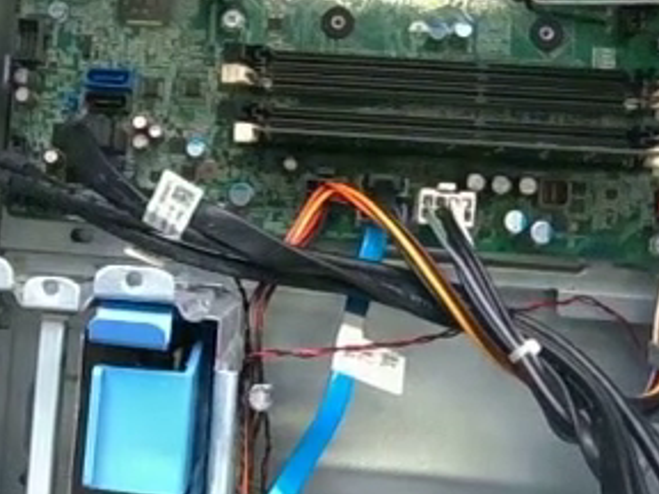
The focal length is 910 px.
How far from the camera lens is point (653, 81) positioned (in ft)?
1.061

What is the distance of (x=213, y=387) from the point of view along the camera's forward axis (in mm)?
205

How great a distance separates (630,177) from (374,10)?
0.358ft

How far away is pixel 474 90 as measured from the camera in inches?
12.94

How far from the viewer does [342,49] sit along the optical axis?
334mm

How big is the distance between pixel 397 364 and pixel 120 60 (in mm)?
149

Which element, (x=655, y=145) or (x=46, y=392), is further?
(x=655, y=145)

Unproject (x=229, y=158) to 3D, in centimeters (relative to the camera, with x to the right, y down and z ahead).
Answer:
(-3.7, -3.2, 33.1)

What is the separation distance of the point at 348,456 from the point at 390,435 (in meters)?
0.017

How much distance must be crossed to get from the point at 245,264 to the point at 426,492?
13.5 cm

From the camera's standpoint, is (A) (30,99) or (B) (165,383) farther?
(A) (30,99)

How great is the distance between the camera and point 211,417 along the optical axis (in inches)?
8.09

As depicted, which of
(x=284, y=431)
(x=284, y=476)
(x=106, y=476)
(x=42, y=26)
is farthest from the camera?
(x=284, y=431)

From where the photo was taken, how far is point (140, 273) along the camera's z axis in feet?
0.628

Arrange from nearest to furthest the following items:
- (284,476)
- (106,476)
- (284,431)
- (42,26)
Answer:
(106,476) → (284,476) → (42,26) → (284,431)

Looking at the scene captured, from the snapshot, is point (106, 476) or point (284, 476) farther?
point (284, 476)

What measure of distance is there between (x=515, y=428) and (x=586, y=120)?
0.383 ft

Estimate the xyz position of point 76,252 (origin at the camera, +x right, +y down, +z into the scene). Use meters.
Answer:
(-0.096, 0.002, 0.335)

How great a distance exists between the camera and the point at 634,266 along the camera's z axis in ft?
1.127

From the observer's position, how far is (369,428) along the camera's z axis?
1.160 feet

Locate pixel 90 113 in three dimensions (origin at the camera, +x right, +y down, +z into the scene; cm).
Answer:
(-8.8, -4.9, 32.5)

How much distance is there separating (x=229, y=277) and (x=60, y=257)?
87 mm

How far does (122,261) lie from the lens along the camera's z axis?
1.103ft
